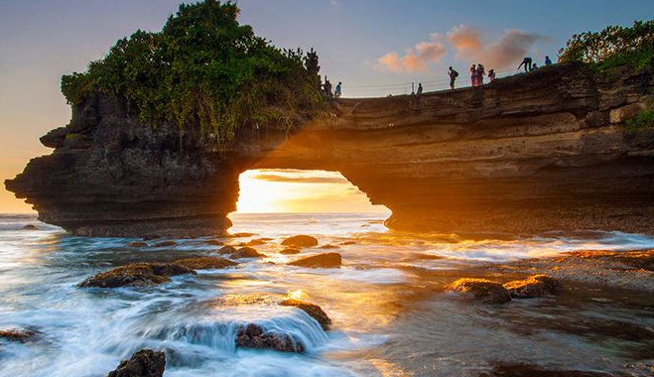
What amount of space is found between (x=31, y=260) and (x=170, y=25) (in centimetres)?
1088

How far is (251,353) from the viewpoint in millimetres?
4366

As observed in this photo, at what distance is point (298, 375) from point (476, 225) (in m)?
15.0

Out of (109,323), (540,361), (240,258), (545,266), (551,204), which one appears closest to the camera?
(540,361)

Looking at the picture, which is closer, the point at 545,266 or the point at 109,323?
the point at 109,323

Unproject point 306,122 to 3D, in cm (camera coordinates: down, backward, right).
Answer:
(-297, -1615, -91)

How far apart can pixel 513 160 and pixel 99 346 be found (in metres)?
14.7

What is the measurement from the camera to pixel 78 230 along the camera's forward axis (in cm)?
1833

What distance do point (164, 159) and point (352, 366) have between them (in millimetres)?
15271

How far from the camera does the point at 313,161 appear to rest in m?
17.6

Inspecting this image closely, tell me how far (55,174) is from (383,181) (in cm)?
1448

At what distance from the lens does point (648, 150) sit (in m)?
12.1

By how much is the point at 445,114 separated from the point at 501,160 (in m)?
3.03

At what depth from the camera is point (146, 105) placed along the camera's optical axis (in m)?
15.6

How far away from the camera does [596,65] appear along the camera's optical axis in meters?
13.1

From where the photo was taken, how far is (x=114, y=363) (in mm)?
4287

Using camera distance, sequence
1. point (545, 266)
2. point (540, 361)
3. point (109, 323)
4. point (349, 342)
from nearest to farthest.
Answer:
point (540, 361)
point (349, 342)
point (109, 323)
point (545, 266)

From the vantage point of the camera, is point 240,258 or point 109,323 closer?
point 109,323

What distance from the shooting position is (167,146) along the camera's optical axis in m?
16.6

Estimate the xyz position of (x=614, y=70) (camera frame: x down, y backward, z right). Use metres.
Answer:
(-4.33, -12.74, 10.61)

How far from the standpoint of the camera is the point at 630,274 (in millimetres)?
7083

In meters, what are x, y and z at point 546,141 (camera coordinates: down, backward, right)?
(-1.86, -13.80, 8.70)

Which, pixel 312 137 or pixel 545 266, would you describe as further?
pixel 312 137
